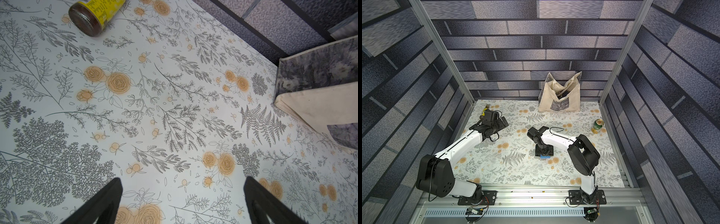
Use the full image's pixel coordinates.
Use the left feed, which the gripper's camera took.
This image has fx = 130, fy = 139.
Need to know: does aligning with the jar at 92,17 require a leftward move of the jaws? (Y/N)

Y

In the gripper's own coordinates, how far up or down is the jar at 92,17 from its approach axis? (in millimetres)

up: 122mm

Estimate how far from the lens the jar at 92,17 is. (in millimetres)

around 198mm

